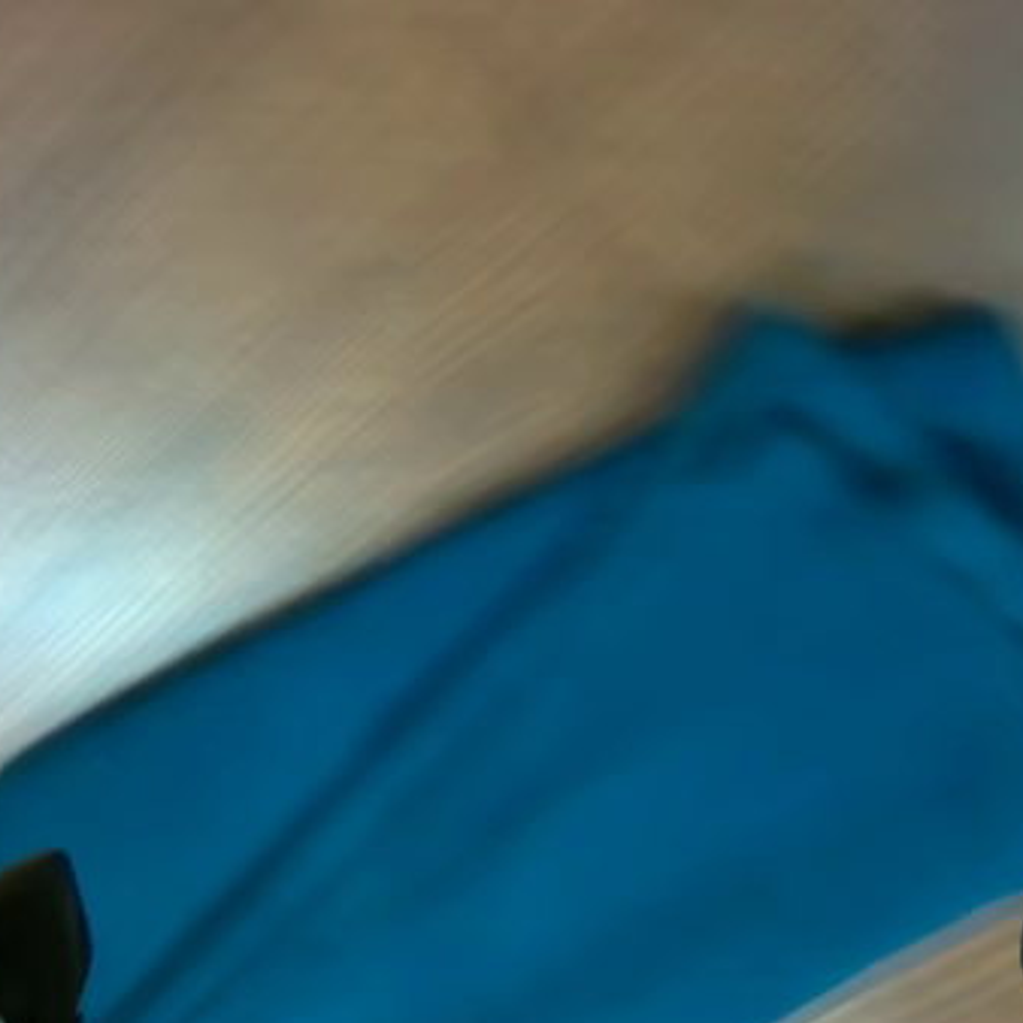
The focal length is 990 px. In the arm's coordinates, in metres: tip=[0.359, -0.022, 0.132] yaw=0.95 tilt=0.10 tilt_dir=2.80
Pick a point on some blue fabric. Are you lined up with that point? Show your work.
Blue fabric: at (500, 830)
Spot straight below the gripper: (595, 493)
Gap right in the image ≈ -0.024 m
Gap up in the image ≈ -0.092 m
Image right, in the arm's axes = (cos(yaw), sin(yaw)) = (cos(0.95), sin(0.95)) = (0.582, 0.813)
Image up, in the arm's axes = (-sin(yaw), cos(yaw)) = (-0.813, 0.582)
Move = gap right * image right + gap up * image up = -0.024 * (0.582, 0.813) + (-0.092) * (-0.813, 0.582) = (0.061, -0.073) m
New position = tip + move = (0.359, -0.022) + (0.061, -0.073) = (0.420, -0.095) m
Distance to move = sqrt(0.061^2 + (-0.073)^2) = 0.095 m
Lined up (within 0.02 m)? 0.095 >= 0.02, so no
